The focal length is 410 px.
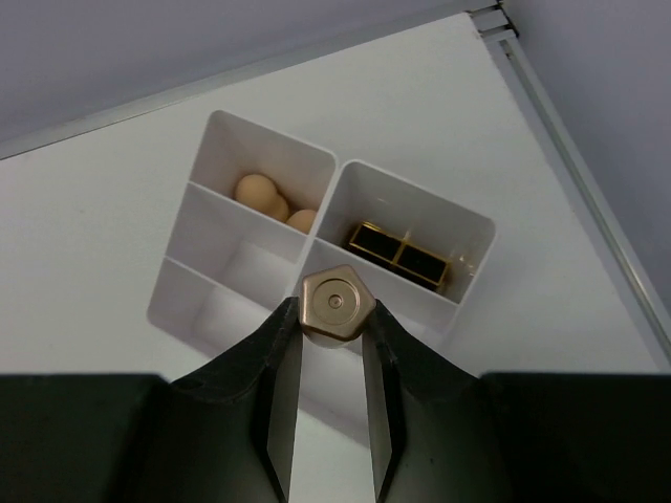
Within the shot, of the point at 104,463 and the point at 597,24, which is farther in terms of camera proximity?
the point at 597,24

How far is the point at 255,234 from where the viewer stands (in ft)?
1.059

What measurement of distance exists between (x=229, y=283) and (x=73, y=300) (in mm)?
149

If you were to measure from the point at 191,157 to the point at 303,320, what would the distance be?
13.29 inches

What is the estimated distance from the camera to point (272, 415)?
7.9 centimetres

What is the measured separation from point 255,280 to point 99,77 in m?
0.279

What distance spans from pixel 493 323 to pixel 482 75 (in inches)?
9.54

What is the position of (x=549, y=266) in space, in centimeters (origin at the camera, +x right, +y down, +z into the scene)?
(18.1, 1.4, 34.0)

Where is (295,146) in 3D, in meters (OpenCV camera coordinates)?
(-0.023, -0.064, 0.256)

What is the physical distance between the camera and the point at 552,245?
345 millimetres

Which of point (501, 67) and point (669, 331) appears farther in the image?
point (501, 67)

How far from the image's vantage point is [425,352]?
92mm

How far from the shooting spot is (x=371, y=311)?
0.124 meters

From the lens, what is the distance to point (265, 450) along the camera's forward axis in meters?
0.072

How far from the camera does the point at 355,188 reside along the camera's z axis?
0.856 ft

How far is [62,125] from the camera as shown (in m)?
0.444

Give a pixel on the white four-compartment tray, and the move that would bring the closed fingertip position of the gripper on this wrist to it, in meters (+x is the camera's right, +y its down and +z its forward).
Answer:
[461,225], offset (0.076, -0.035, 0.093)
